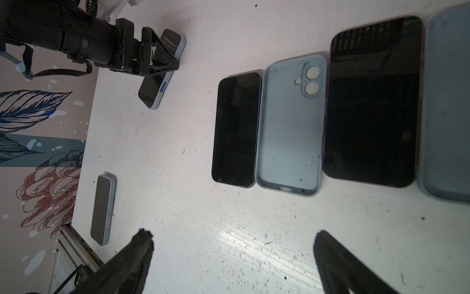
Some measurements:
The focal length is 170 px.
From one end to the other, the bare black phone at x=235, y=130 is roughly 14.7 centimeters.
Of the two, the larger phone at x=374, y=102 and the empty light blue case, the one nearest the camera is the larger phone.
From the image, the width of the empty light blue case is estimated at 7.6 centimeters.
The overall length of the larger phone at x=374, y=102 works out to 14.8 centimeters.
